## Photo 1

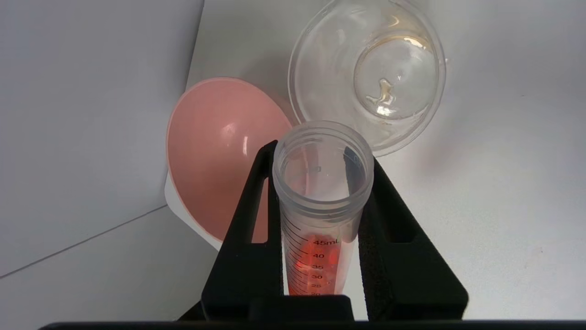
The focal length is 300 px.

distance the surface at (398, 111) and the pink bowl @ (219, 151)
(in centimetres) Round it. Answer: 18 cm
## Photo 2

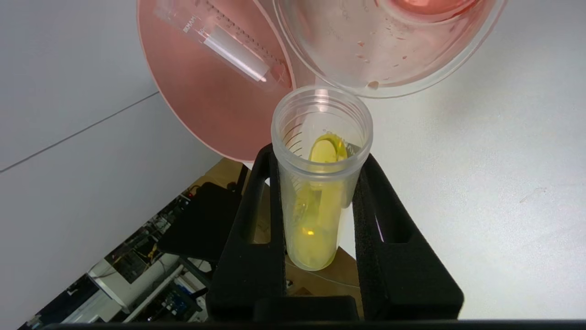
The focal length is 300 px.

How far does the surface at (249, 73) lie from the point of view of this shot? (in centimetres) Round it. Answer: Close to 24 cm.
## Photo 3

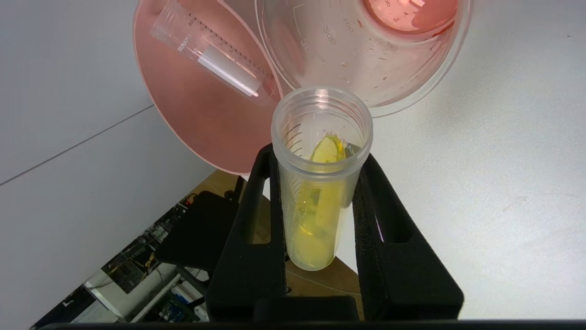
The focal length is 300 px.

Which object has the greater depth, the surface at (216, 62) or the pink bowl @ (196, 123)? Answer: That would be the pink bowl @ (196, 123).
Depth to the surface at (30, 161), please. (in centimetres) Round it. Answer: Close to 31 cm.
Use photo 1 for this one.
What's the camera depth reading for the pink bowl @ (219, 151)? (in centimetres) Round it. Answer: It's roughly 31 cm from the lens.
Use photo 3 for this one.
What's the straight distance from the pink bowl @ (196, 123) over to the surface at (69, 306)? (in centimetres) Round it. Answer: Approximately 280 cm.
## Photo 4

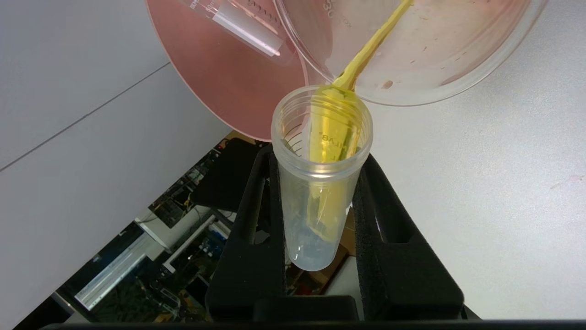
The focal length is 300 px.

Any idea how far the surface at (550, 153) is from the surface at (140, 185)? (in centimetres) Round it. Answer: About 60 cm, straight-line.
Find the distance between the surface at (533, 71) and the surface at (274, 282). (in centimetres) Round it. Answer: 19 cm or so.
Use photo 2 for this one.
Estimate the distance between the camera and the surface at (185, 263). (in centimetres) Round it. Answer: 115 cm from the camera.
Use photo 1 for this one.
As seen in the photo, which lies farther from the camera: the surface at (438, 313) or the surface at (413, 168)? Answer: The surface at (413, 168) is deeper.
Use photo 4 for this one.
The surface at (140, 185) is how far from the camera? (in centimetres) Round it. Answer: That's 57 cm.
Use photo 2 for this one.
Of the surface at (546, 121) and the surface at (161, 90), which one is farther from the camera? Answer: The surface at (161, 90) is further.
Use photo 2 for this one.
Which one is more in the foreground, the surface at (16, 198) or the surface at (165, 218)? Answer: The surface at (16, 198) is closer to the camera.
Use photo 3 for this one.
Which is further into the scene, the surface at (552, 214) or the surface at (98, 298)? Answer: It would be the surface at (98, 298).
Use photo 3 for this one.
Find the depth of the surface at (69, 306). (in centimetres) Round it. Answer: 227 cm, roughly.
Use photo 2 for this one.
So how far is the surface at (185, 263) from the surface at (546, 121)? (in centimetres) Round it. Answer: It comes to 120 cm.
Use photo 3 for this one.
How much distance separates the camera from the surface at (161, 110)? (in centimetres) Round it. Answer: Estimated at 27 cm.
